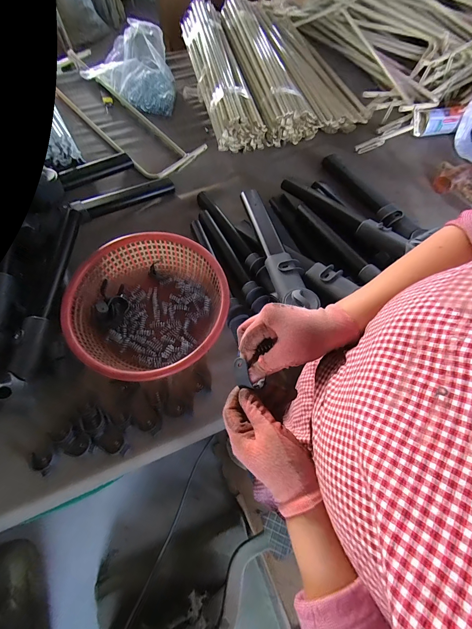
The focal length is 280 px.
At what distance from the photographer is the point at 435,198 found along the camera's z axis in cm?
75.7

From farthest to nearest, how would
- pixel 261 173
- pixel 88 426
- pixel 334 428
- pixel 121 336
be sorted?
pixel 261 173
pixel 121 336
pixel 88 426
pixel 334 428

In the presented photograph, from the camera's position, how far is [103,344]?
55.3 centimetres

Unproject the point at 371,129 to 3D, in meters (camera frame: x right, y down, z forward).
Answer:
(0.413, -0.562, 0.843)

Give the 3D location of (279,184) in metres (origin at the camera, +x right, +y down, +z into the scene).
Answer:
(0.118, -0.356, 0.761)

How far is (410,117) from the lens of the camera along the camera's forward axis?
84.1 cm

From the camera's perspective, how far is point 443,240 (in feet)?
0.973

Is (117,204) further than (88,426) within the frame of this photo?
Yes

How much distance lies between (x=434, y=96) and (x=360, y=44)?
34.3 cm

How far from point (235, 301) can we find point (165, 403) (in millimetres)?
241

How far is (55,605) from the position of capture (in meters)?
0.960

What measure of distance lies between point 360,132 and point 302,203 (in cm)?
39.0

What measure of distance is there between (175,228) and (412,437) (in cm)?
69.0

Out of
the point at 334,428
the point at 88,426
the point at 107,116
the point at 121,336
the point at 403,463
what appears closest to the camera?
the point at 403,463

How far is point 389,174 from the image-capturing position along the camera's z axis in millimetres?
797

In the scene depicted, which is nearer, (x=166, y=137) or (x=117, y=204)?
(x=117, y=204)

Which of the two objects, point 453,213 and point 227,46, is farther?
point 227,46

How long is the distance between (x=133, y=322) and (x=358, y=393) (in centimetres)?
49.2

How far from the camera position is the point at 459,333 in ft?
0.558

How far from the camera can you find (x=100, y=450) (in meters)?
0.484

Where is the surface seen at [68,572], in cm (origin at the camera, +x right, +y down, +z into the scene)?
(-61.2, 94.5, 101.6)

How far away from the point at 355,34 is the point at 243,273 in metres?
1.074

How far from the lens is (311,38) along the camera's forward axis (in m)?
1.024
